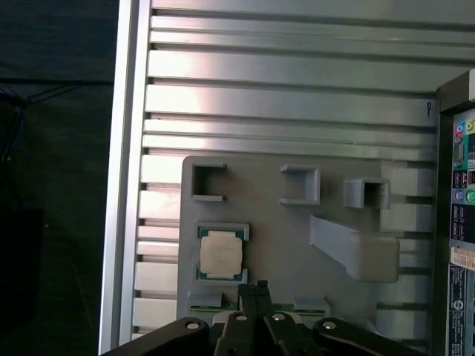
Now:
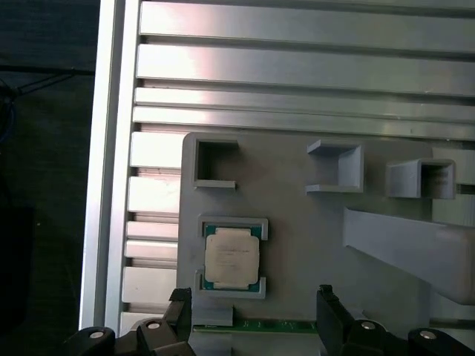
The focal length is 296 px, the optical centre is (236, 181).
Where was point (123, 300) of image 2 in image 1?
[135, 288]
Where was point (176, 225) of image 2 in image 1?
[177, 229]
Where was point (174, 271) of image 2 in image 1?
[176, 265]
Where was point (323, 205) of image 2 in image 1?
[293, 213]
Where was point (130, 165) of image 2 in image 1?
[140, 181]
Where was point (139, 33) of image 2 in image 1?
[147, 76]
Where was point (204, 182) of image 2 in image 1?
[199, 197]
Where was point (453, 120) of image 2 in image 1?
[398, 145]
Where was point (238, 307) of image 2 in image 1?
[226, 293]
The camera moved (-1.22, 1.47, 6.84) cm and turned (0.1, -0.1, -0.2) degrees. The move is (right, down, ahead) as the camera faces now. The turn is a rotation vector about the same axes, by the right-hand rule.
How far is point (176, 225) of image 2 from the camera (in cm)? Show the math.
Match in image 1: (177, 229)
Lens distortion: small
With the camera's turn undone = (177, 229) rotated by (-0.1, 0.1, 0.2) degrees = (177, 229)
Disparity in y = 229 - 225 = 4 px, too small to triangulate
Depth ~ 26.0 cm
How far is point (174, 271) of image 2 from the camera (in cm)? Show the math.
Match in image 1: (176, 265)
Lens distortion: small
With the camera's turn undone = (176, 265) rotated by (-0.1, 0.1, 0.2) degrees = (176, 265)
Disparity in y = 265 - 271 = -6 px, too small to triangulate
Depth ~ 25.7 cm
